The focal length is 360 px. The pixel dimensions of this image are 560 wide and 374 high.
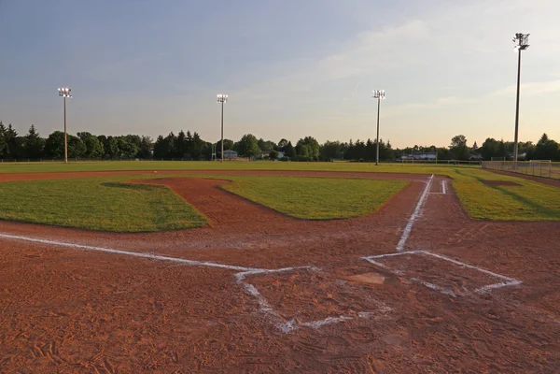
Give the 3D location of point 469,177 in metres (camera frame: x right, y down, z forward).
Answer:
(16.22, -0.84, 30.38)

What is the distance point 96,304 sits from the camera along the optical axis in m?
4.26

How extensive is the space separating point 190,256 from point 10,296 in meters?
2.64

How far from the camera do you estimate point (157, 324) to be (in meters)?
3.74

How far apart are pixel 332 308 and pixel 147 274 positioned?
9.45 ft

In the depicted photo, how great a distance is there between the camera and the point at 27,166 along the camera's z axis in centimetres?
4500

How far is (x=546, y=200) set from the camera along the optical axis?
14.4 m

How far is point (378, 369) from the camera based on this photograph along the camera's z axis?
2.98 m

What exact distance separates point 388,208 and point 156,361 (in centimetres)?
1016

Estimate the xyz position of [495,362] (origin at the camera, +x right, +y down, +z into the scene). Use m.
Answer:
(1.87, 1.52, 3.09)

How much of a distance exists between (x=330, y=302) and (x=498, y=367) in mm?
1816

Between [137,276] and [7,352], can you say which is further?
[137,276]

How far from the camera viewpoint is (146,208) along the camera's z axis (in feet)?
37.2

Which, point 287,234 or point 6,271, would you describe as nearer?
point 6,271

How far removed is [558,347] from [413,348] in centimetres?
138

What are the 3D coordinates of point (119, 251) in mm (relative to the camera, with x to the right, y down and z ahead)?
(-3010, 1220, 6688)

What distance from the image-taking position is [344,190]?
17.5 meters

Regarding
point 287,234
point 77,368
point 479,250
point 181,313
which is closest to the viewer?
point 77,368

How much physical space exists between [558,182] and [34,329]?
30.1m

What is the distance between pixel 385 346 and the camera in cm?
334

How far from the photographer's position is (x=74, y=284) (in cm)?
490

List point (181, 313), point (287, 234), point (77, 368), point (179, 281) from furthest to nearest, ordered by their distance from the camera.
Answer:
point (287, 234) > point (179, 281) > point (181, 313) > point (77, 368)

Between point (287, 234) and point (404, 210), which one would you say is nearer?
point (287, 234)
